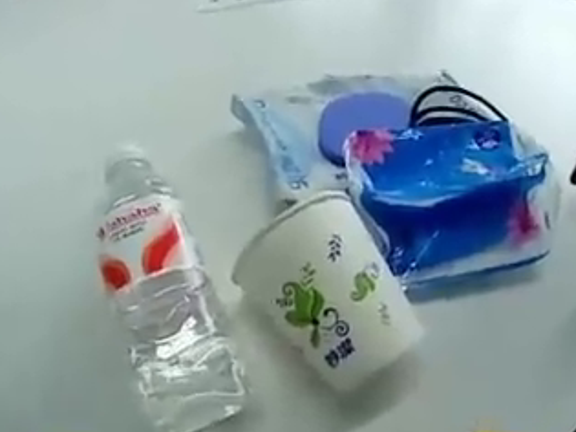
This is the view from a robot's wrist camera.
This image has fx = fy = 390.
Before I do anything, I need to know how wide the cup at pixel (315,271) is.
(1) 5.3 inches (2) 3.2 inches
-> (2)
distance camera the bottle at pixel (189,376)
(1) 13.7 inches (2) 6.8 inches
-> (2)
